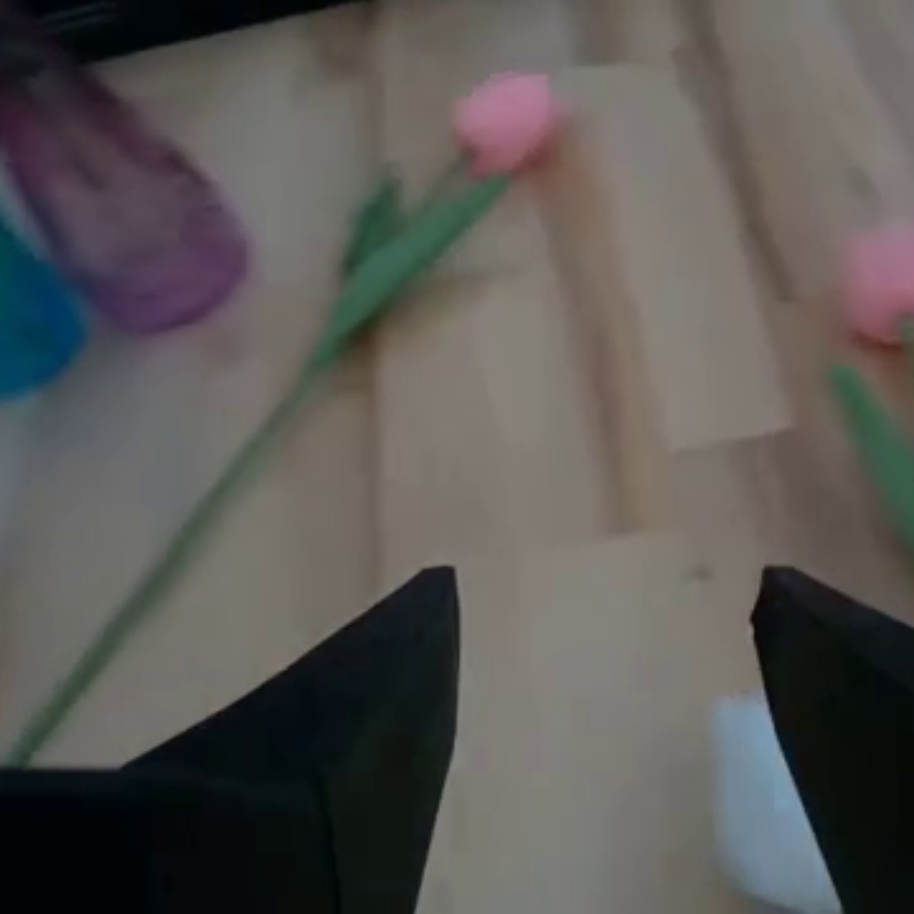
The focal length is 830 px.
Do I correct left or right to get aligned with the pink flower at (x=902, y=275)?
Answer: Right, I think.
Do I correct left or right to get aligned with the white flower at (x=760, y=811)?
Answer: Right, I think.
Say whether I should move up or down, in my camera's view, to point at the pink flower at (x=902, y=275).
Answer: The gripper should go up.
Along the gripper's pointing direction, how far is the fingertip plane from the pink flower at (x=902, y=275)?
Answer: Approx. 155 millimetres.
